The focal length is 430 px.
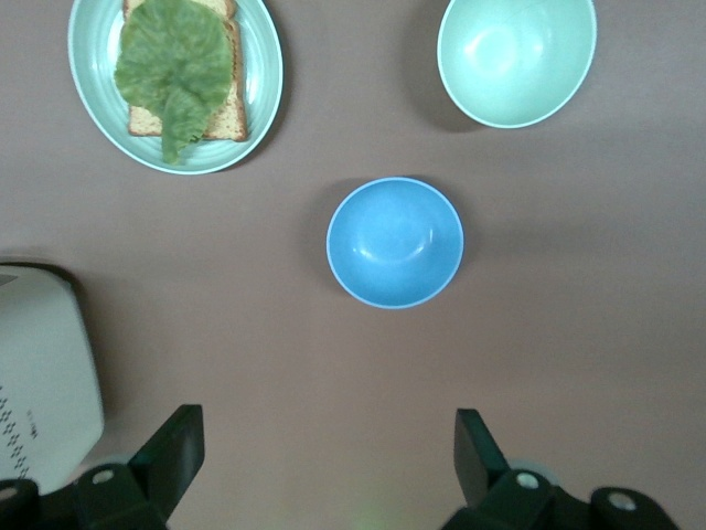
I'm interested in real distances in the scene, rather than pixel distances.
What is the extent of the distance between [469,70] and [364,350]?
328 mm

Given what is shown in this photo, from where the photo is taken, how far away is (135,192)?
46.2 cm

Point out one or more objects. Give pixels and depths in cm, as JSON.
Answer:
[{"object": "blue bowl", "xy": [395, 242], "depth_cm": 47.2}]

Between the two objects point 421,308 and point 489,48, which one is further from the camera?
point 421,308

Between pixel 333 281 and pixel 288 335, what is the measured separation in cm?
8.9

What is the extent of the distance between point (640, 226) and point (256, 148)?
429 mm

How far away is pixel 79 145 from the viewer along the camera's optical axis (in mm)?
445

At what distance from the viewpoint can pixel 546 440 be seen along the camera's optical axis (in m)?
0.567

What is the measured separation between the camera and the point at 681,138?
0.440 meters

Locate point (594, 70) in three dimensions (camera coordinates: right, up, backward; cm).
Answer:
(23.6, 19.8, -42.0)

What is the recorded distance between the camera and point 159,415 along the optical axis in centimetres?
55.8

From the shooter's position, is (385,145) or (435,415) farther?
(435,415)

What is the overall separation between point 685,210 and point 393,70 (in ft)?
1.160

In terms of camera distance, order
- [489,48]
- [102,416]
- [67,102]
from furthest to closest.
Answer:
[102,416]
[67,102]
[489,48]

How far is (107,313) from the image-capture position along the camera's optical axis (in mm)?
509

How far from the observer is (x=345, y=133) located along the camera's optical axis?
0.443m

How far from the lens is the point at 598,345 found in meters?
0.520

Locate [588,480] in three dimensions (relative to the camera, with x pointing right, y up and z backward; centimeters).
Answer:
(32.3, -29.4, -59.1)
